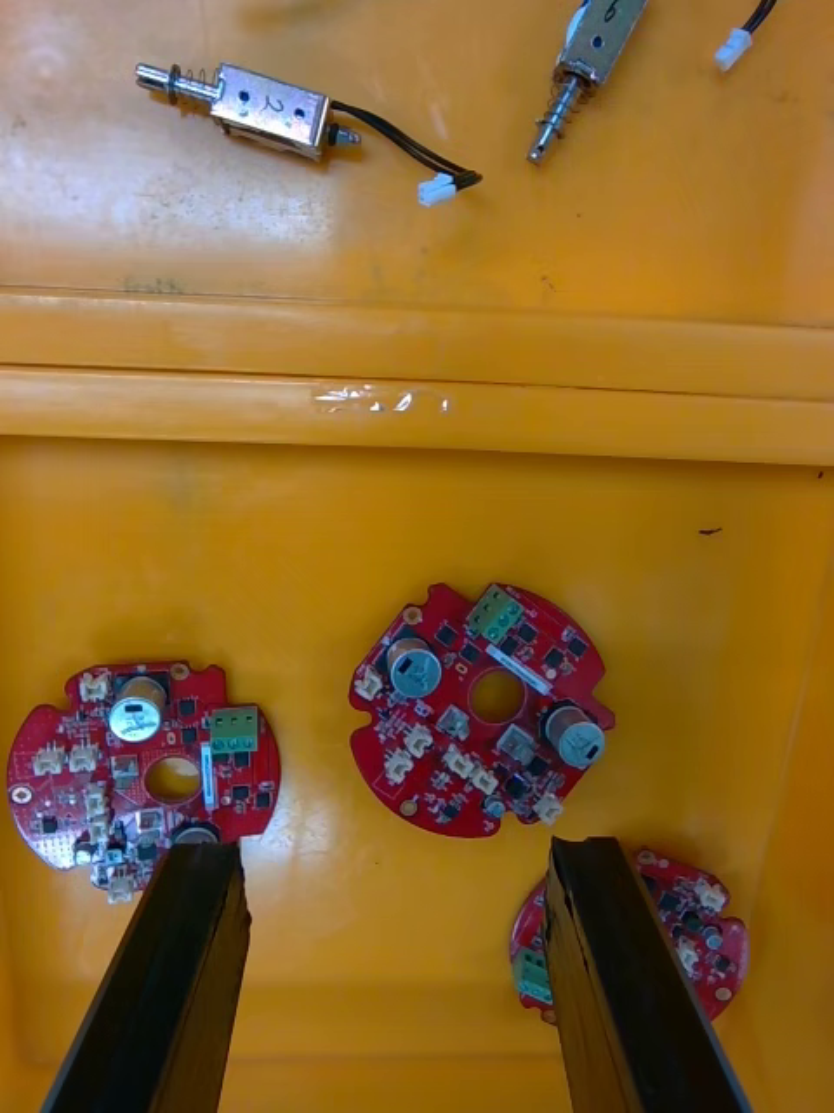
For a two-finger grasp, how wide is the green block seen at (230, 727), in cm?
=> Probably around 1.6 centimeters.
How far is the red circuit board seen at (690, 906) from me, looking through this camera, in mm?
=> Looks like 261 millimeters.
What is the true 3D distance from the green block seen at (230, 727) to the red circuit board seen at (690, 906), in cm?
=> Straight line: 18.9 centimeters.
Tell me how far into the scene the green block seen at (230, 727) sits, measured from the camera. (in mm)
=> Somewhere near 233 millimeters.
